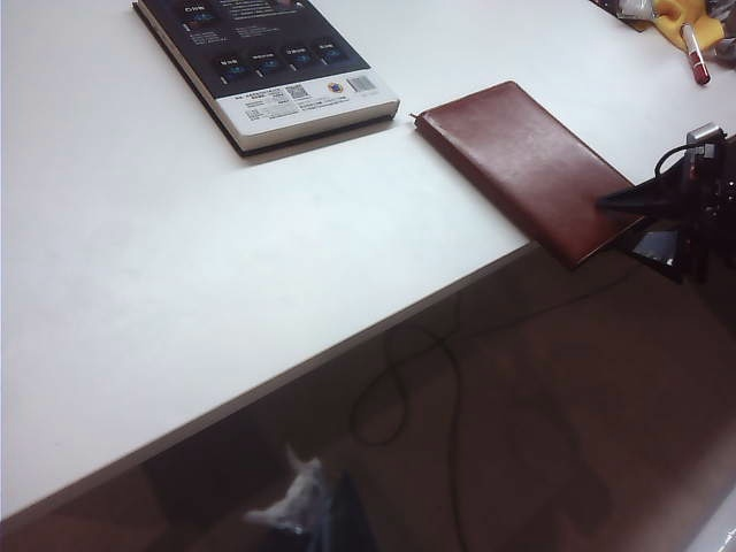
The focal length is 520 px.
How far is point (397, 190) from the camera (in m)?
0.486
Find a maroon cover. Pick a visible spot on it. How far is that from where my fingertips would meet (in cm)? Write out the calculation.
Where the fingertips would meet: at (326, 486), depth ≈ 9.5 cm
Maroon cover: at (520, 155), depth ≈ 52.8 cm
Ahead = object depth - fingertip depth = 52.8 - 9.5 = 43.3 cm
Right of the fingertips ≈ 15.3 cm
Down from the fingertips ≈ -16.1 cm
Distance = sqrt(ahead^2 + right^2 + down^2) = sqrt(43.3^2 + 15.3^2 + (-16.1)^2) = 48.7 cm
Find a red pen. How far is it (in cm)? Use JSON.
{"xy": [702, 75], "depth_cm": 76.7}
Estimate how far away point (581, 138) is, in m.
0.609
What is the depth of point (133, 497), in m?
0.960
